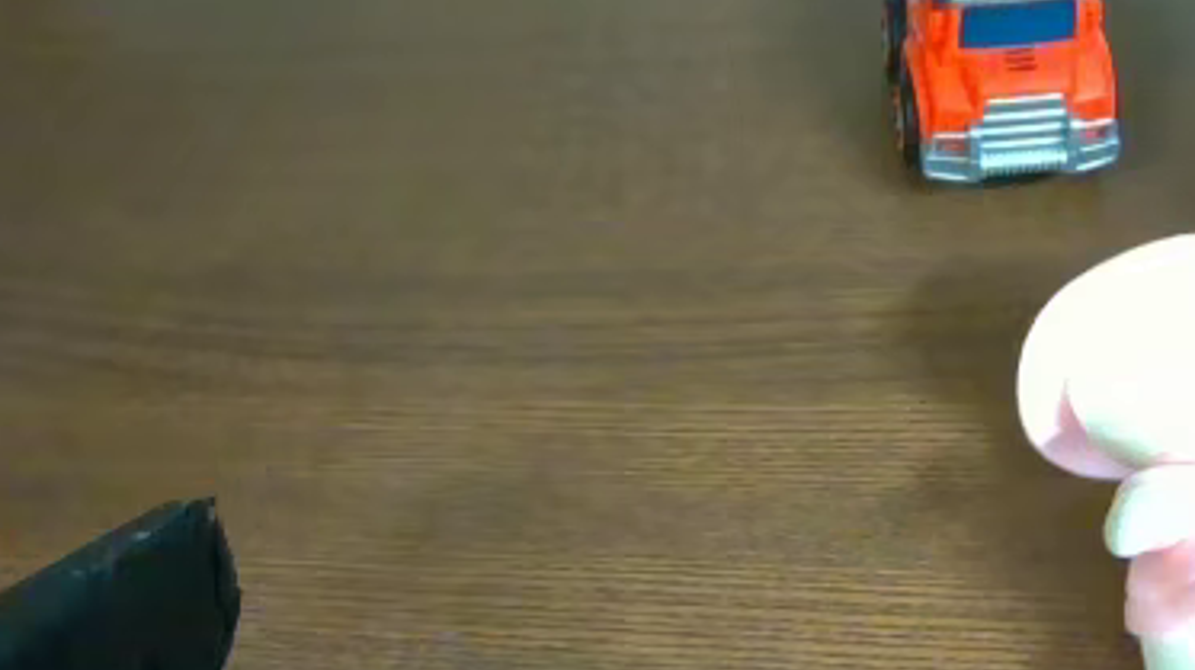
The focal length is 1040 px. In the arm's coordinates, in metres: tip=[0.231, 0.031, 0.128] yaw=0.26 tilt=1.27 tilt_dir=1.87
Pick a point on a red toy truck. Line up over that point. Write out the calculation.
Red toy truck: pixel (997, 40)
Going straight down, the gripper lands: below the image
Gap right in the image ≈ 0.064 m
Gap up in the image ≈ 0.192 m
Image right, in the arm's axes = (cos(yaw), sin(yaw)) = (cos(0.26), sin(0.26)) = (0.966, 0.257)
Image up, in the arm's axes = (-sin(yaw), cos(yaw)) = (-0.257, 0.966)
Move = gap right · image right + gap up · image up = 0.064 · (0.966, 0.257) + 0.192 · (-0.257, 0.966) = (0.012, 0.202) m
Goal = tip + move = (0.231, 0.031) + (0.012, 0.202) = (0.243, 0.233) m
Length of the move = √(0.012² + 0.202²) = 0.202 m
Already lined up (within 0.02 m)? 0.202 ≥ 0.02, so no
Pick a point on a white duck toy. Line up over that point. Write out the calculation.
White duck toy: pixel (1183, 405)
Going straight down, the gripper lands: below the image
Gap right in the image ≈ 0.081 m
Gap up in the image ≈ 0.077 m
Image right, in the arm's axes = (cos(yaw), sin(yaw)) = (cos(0.26), sin(0.26)) = (0.966, 0.257)
Image up, in the arm's axes = (-sin(yaw), cos(yaw)) = (-0.257, 0.966)
Move = gap right · image right + gap up · image up = 0.081 · (0.966, 0.257) + 0.077 · (-0.257, 0.966) = (0.058, 0.095) m
Goal = tip + move = (0.231, 0.031) + (0.058, 0.095) = (0.289, 0.126) m
Length of the move = √(0.058² + 0.095²) = 0.111 m
Already lined up (within 0.02 m)? 0.111 ≥ 0.02, so no
